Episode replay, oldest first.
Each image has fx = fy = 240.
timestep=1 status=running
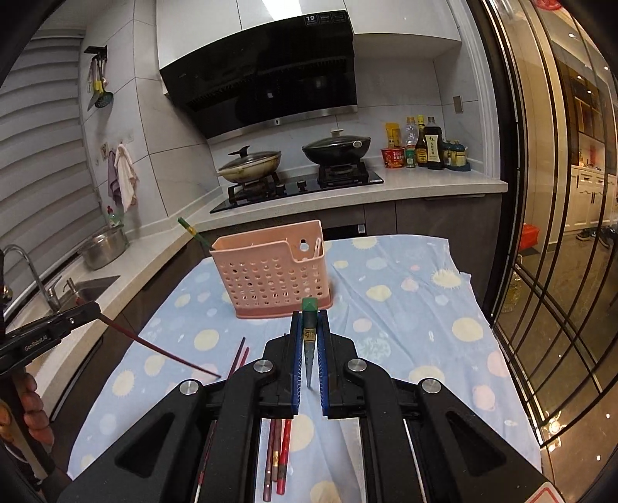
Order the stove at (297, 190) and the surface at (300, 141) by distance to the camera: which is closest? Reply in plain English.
When the stove at (297, 190) and the surface at (300, 141) are compared by distance to the camera, the closer is the stove at (297, 190).

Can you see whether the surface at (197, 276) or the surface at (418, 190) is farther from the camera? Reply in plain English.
Of the surface at (197, 276) and the surface at (418, 190), the one farther from the camera is the surface at (418, 190).

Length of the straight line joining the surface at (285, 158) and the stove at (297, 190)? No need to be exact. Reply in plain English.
The stove at (297, 190) lies at a distance from the surface at (285, 158) of about 455 millimetres.

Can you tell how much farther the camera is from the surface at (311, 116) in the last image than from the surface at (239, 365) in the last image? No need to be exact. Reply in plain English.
The offset in depth of the surface at (311, 116) in the last image relative to the surface at (239, 365) in the last image is 795 millimetres.

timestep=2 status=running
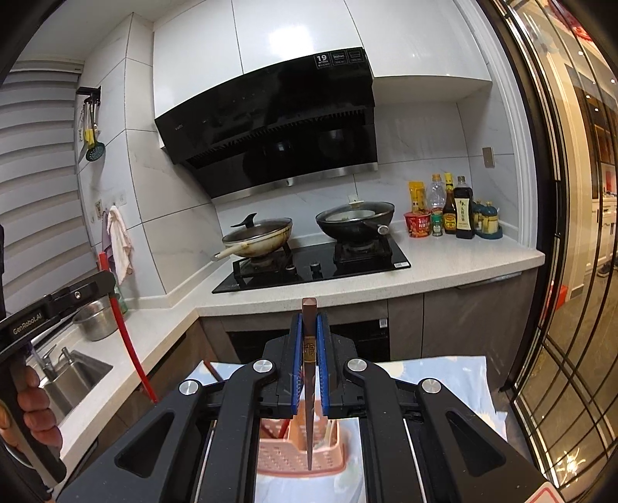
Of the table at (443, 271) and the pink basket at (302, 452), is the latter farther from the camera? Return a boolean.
false

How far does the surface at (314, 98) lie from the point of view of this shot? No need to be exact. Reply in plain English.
The surface at (314, 98) appears at a camera distance of 716 millimetres.

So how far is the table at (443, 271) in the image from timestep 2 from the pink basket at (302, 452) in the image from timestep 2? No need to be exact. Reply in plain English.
Measured point to point, the table at (443, 271) in the image from timestep 2 and the pink basket at (302, 452) in the image from timestep 2 are 651 millimetres apart.

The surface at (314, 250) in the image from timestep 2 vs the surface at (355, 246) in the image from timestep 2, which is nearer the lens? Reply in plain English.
In the comparison between the surface at (314, 250) in the image from timestep 2 and the surface at (355, 246) in the image from timestep 2, the closer to the camera is the surface at (355, 246) in the image from timestep 2.

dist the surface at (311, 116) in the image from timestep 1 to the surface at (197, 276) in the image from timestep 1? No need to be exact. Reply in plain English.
Between the surface at (311, 116) in the image from timestep 1 and the surface at (197, 276) in the image from timestep 1, the distance is 1023 millimetres.

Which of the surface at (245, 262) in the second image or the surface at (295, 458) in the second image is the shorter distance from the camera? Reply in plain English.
For the surface at (245, 262) in the second image versus the surface at (295, 458) in the second image, closer to the camera is the surface at (295, 458) in the second image.

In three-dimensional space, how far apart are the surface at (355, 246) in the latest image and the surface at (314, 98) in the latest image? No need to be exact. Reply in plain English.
The segment joining the surface at (355, 246) in the latest image and the surface at (314, 98) in the latest image has a length of 594 millimetres.

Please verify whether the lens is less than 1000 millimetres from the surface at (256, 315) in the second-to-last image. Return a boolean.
true

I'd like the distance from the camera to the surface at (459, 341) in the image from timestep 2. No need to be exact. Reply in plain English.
The camera is separated from the surface at (459, 341) in the image from timestep 2 by 721 millimetres.

